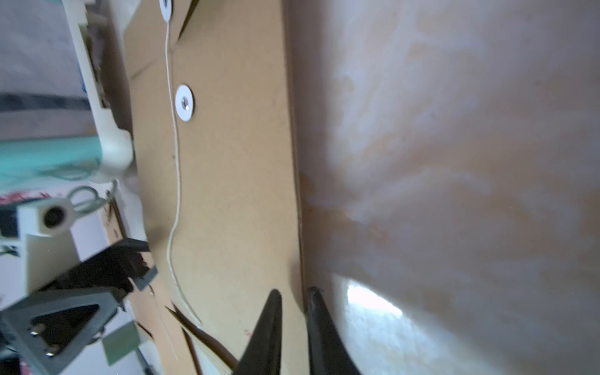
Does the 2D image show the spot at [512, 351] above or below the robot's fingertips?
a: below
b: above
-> a
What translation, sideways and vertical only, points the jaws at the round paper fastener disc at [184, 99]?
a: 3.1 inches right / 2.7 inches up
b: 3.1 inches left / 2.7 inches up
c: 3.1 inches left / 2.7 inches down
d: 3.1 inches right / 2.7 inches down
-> b
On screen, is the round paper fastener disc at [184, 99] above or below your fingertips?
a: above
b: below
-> a
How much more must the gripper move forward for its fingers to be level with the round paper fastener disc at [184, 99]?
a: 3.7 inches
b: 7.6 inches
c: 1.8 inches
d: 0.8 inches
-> a
